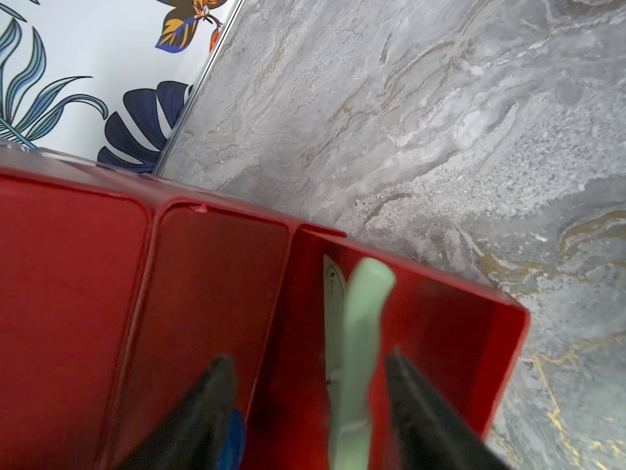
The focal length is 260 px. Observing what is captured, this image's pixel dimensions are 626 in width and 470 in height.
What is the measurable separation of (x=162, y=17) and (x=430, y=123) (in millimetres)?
332

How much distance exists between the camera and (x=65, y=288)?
69 millimetres

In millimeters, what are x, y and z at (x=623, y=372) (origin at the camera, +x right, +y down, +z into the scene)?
(149, 61, 130)

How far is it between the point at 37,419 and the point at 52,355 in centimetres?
1.7

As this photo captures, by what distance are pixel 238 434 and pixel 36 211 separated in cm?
10.5

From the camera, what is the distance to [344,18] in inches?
8.90

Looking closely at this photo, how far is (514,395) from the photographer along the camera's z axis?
151 mm

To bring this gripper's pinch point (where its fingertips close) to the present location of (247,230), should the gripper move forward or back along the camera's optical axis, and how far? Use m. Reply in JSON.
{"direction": "forward", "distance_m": 0.019}

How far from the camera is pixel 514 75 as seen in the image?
0.16 meters

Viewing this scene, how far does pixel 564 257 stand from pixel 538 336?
42 millimetres

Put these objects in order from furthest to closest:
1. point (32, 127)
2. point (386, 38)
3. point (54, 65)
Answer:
point (32, 127) > point (54, 65) > point (386, 38)

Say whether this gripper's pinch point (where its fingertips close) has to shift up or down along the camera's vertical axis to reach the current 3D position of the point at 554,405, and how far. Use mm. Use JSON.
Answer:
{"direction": "down", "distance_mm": 37}

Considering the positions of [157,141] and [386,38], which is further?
[157,141]

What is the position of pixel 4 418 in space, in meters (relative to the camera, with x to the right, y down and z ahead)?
(-0.077, 0.043, 0.067)

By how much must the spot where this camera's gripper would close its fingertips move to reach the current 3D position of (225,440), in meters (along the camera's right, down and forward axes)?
(-0.031, 0.024, 0.002)

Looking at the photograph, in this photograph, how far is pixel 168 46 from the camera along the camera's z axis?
318 mm

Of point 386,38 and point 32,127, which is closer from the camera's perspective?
point 386,38

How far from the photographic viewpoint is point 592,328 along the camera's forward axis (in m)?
0.14

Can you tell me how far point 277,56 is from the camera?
0.27 metres

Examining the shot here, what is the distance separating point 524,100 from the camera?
15.4 cm

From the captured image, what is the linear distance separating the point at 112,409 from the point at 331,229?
0.15 m

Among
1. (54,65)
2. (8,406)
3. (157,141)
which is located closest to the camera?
(8,406)

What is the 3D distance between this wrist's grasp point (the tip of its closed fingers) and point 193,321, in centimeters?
5.0

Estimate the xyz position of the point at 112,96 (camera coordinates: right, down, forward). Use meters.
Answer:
(-0.251, -0.163, 0.319)

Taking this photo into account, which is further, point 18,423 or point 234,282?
point 234,282

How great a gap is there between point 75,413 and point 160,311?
33 millimetres

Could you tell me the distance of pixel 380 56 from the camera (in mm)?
206
